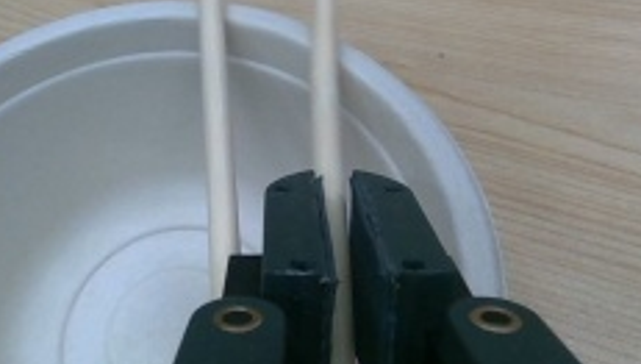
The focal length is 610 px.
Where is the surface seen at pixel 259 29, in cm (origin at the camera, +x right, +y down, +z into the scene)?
(-1.4, -3.4, 13.2)

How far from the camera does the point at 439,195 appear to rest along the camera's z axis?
0.102 meters

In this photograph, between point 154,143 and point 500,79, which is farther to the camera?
point 500,79

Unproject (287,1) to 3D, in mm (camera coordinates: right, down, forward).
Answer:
(-12, -63, 210)

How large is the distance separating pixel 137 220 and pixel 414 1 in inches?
4.59

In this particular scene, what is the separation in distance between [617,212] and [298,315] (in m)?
0.117

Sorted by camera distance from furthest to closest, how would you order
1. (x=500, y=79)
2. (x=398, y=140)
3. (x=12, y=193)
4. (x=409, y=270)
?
(x=500, y=79) → (x=12, y=193) → (x=398, y=140) → (x=409, y=270)

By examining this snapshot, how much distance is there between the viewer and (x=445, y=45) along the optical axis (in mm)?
194

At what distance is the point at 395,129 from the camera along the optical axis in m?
0.111

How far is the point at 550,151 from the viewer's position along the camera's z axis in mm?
172

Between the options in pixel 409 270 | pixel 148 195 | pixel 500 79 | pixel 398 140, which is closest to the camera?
pixel 409 270

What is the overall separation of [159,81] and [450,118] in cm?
8.5

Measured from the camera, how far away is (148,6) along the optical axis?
13.4 centimetres

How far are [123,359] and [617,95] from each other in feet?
0.509

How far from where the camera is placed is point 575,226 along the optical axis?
0.160 m

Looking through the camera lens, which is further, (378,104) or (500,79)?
(500,79)

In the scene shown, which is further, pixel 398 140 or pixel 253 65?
pixel 253 65

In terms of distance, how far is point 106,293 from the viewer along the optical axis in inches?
6.10

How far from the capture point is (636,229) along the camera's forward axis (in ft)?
0.520

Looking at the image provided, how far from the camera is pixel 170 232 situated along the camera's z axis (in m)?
0.164

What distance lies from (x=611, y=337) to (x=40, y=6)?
0.215 m

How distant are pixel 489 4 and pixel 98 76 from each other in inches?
5.05

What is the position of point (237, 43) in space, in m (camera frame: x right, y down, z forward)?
(-0.020, -0.033, 0.140)
